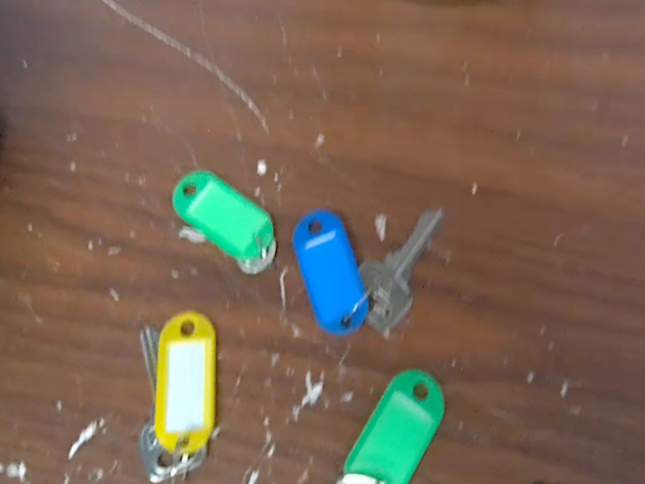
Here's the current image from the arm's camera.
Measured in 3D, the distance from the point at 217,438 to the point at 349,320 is 2.6 inches.
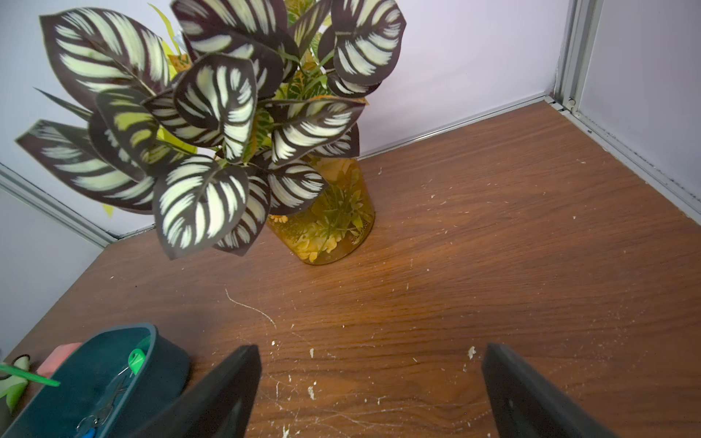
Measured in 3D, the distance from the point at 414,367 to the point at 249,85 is 9.6 inches.
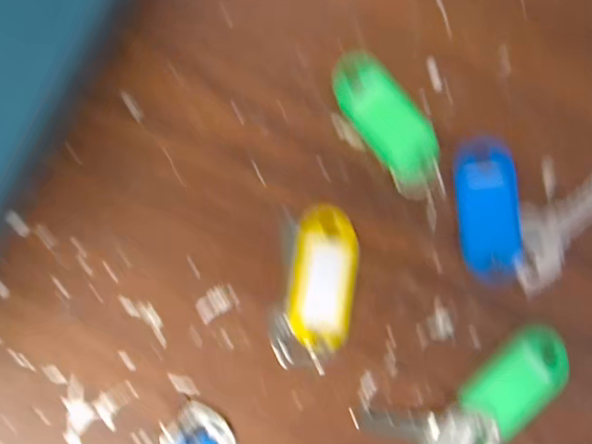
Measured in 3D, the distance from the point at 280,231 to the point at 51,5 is 5.2 inches.
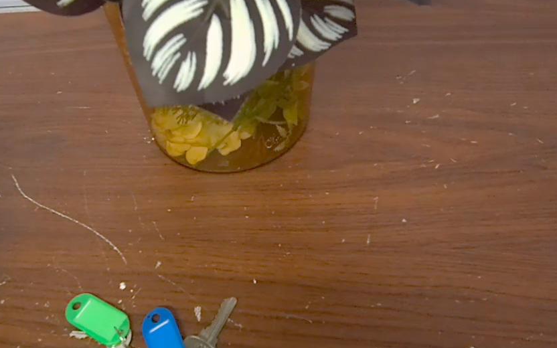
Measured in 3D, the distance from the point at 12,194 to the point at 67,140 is 2.7 inches.
